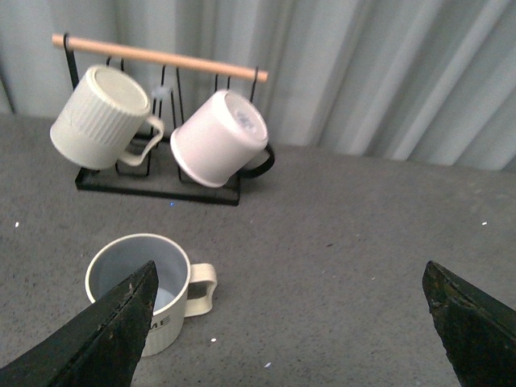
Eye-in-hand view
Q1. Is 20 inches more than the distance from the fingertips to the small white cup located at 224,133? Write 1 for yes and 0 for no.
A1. 1

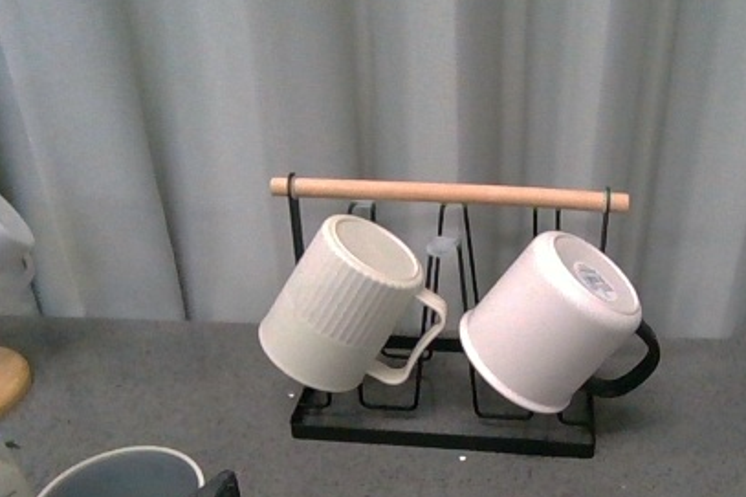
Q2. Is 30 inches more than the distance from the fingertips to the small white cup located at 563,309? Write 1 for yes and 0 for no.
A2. 1

